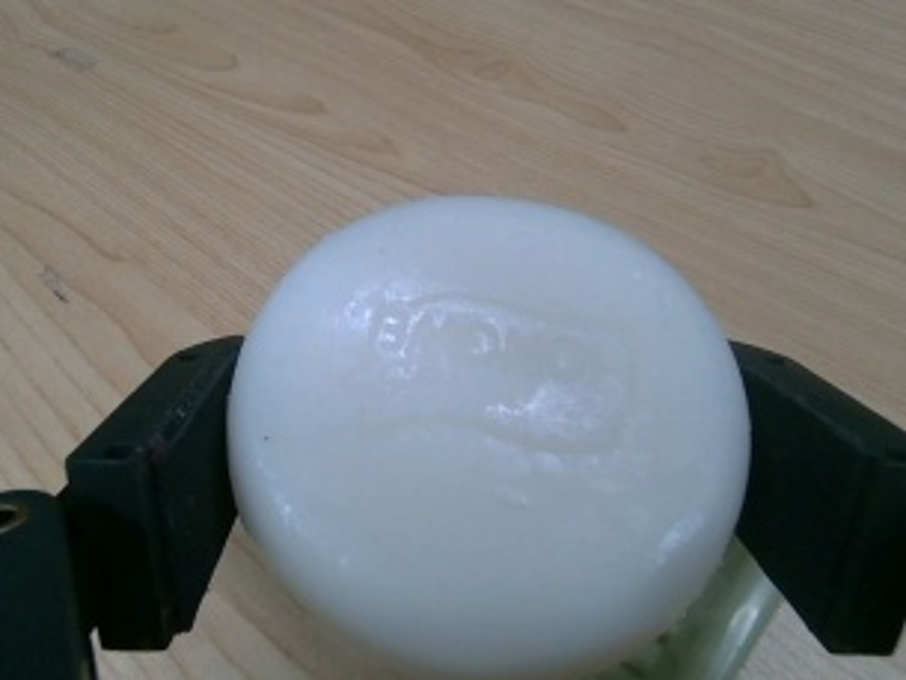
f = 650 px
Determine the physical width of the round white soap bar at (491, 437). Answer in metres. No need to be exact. 0.06 m
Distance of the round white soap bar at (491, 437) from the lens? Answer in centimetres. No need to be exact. 7 cm
